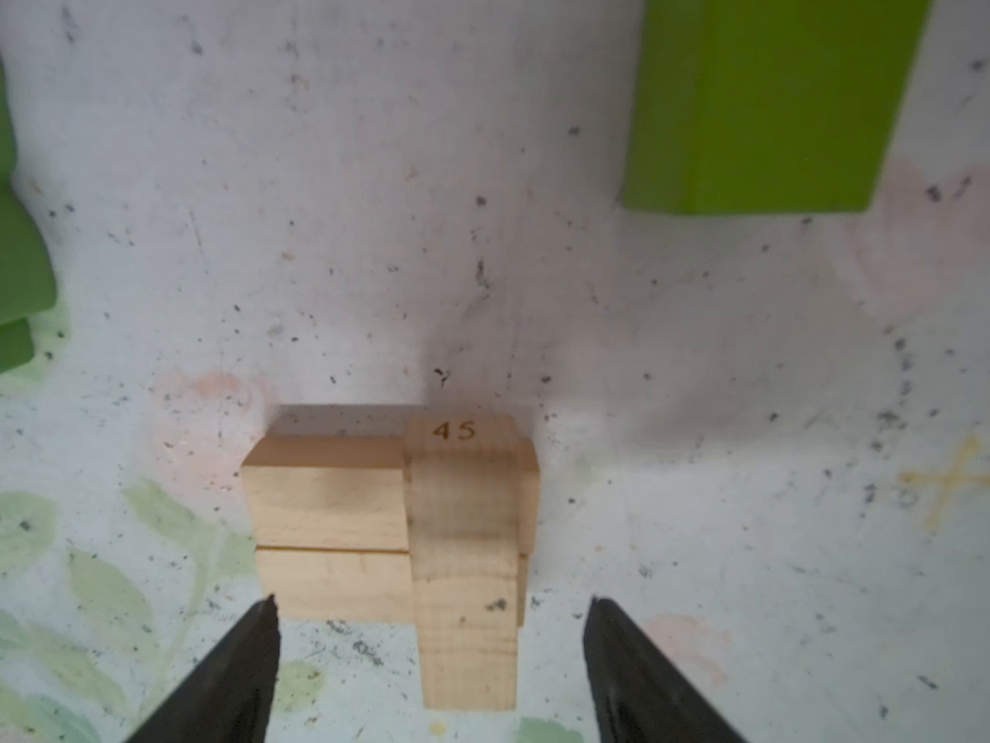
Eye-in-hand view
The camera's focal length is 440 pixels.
### For alignment with the lime-green bar at (780, 48), how much vertical motion in the tool frame does the gripper need? Reply in plain English.
I'd say 98 mm up.

### How far does the camera sit from the lime-green bar at (780, 48)? Reply in plain English.
61 mm, roughly.

### Tell me if the lime-green bar at (780, 48) is further right than the fingers.
yes

